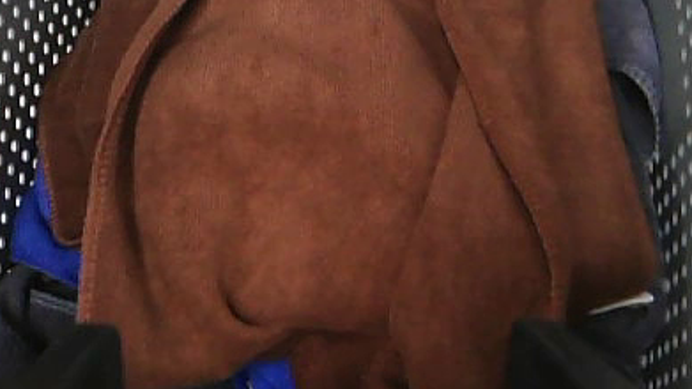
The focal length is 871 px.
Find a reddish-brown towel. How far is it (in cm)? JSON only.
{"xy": [332, 141], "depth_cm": 28.8}
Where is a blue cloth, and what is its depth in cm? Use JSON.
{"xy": [37, 239], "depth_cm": 33.0}
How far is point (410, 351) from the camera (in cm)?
25.1
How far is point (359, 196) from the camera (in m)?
0.28
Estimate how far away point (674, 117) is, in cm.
28.9
